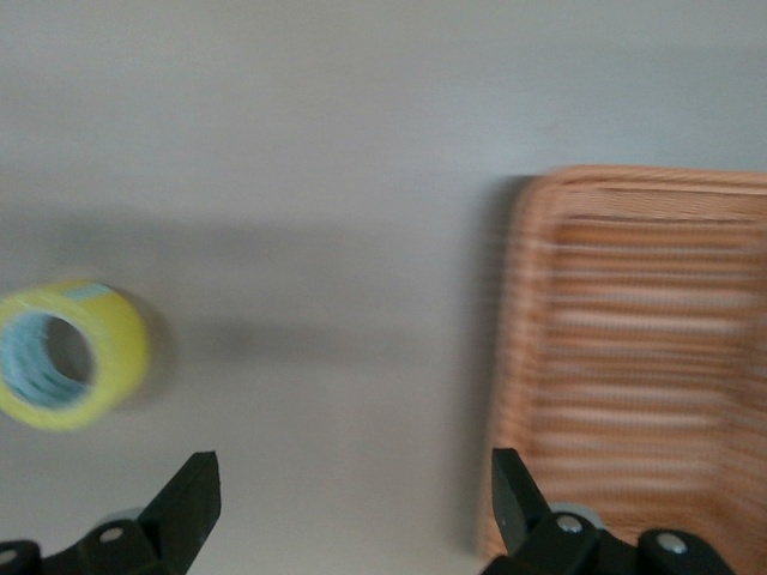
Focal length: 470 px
<question>Scanning this image right to left, as in Arabic, would you reach the tape at 41,395 before or after the centre?</question>
<answer>After.</answer>
<question>If the wrist turned the camera toward the tape at 41,395, would it be turning left or right?</question>
<answer>Left.</answer>
<question>If this photo were printed as a transparency, would the yellow woven tray at 629,398 appear on the right or left when viewed face-up?</question>
<answer>Right.</answer>
